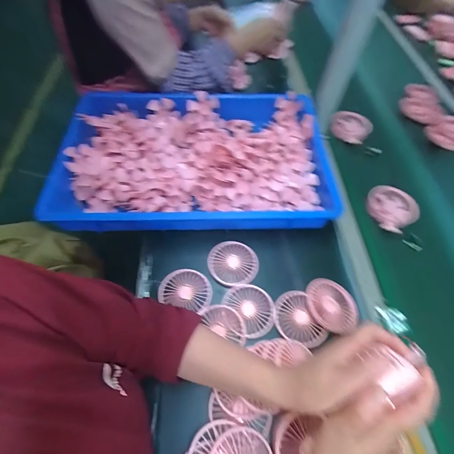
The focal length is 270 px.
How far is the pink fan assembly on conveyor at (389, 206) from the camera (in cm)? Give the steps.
Edge pixels: (366, 209), (419, 209)
True size ≈ 11.3 cm
Apparent size = 419 − 366 = 53 px
Depth = focal length × true size ÷ apparent size = 270 × 11.3 ÷ 53 = 57.6 cm
